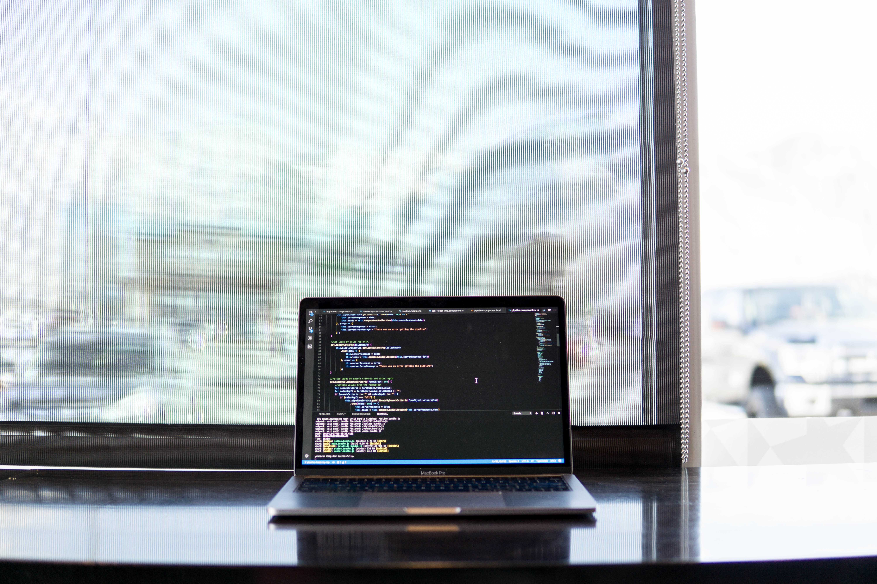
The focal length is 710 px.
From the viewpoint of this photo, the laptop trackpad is 70 cm away.
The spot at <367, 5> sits 90 cm from the camera.
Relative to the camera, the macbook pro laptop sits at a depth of 78 cm.
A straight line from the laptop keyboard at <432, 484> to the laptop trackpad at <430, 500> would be 5 cm long.
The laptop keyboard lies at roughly 75 cm from the camera.
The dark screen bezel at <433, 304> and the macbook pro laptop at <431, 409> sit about 12 cm from each other.
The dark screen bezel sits 81 cm from the camera.
